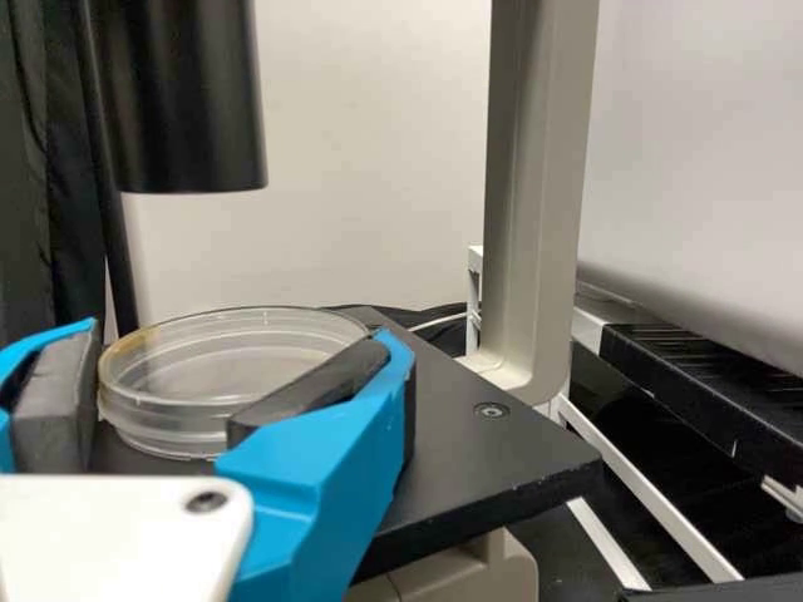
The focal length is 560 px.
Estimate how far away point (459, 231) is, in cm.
101.1
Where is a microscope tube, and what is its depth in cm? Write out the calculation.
Location: (190, 102)
Edge pixels: (107, 100), (257, 88)
Span in pixels = √((257 − 107)² + (100 − 88)²) = 150 px
True span ≈ 4.0 cm
Depth = focal length × true span ÷ span in pixels = 560 × 4.0 ÷ 150 = 14.9 cm
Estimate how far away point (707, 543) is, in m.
0.288
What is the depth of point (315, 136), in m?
0.921
